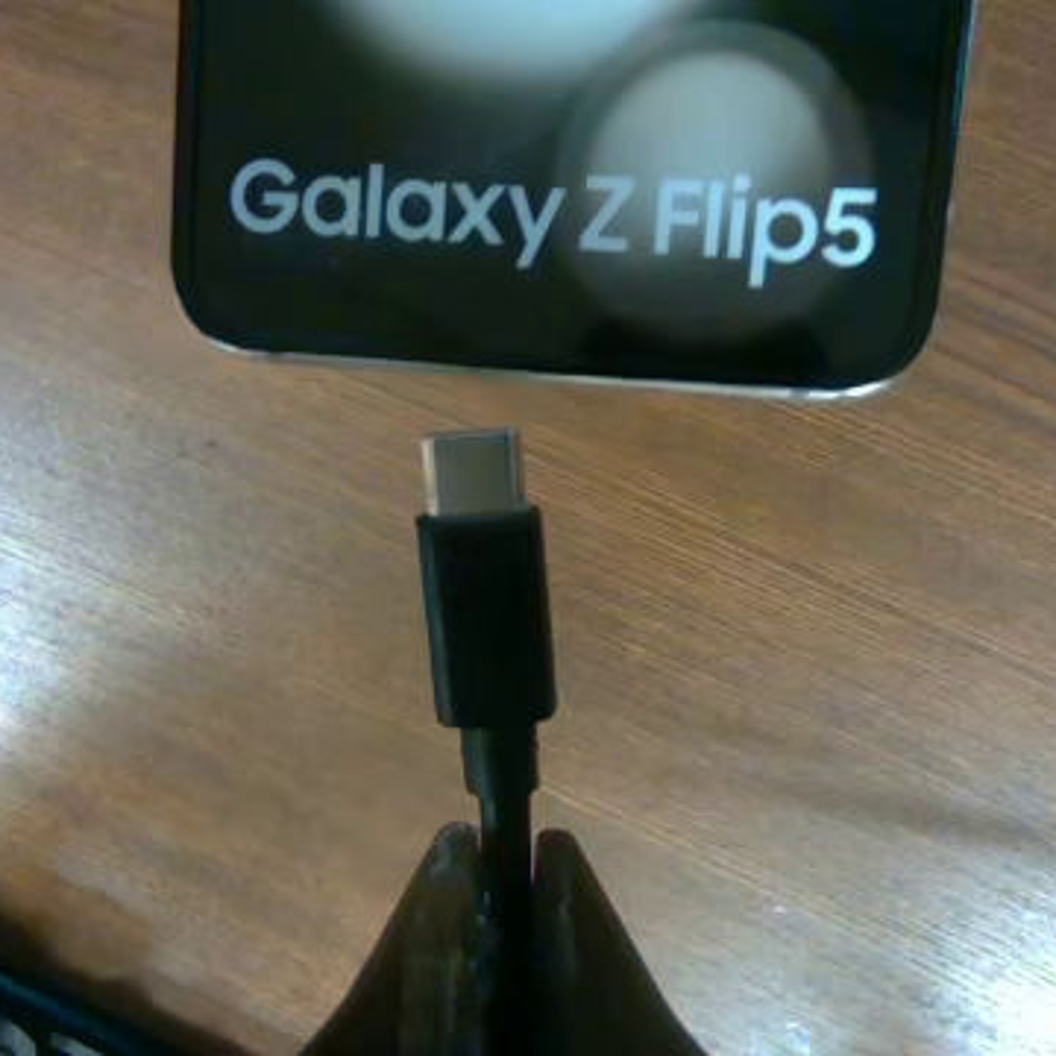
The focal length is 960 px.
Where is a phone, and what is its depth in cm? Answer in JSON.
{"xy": [558, 189], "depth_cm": 8.4}
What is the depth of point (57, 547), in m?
0.344
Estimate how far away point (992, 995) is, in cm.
30.8
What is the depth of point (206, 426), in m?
0.331
